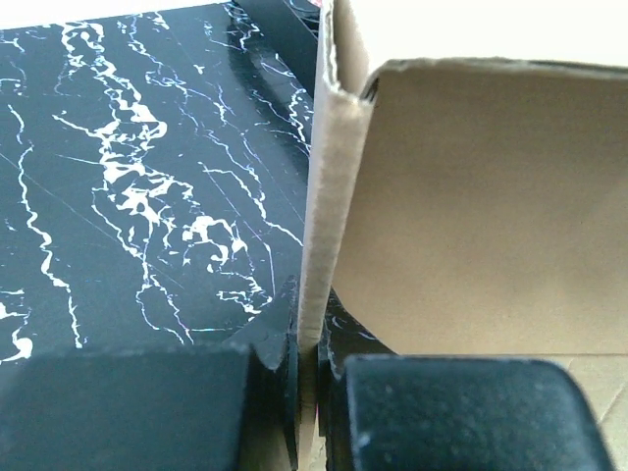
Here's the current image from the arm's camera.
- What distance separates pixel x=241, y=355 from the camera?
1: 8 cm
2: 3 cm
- 2: 3 cm
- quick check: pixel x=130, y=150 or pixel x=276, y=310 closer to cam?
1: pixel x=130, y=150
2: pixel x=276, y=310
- 2: pixel x=276, y=310
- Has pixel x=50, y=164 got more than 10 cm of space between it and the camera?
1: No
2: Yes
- 2: Yes
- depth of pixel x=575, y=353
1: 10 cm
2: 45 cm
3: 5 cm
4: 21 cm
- 4: 21 cm
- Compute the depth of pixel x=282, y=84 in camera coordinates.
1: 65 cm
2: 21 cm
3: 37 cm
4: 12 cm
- 3: 37 cm
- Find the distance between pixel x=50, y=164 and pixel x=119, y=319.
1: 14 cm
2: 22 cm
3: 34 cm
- 1: 14 cm
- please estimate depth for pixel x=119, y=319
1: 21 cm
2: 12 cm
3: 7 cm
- 1: 21 cm
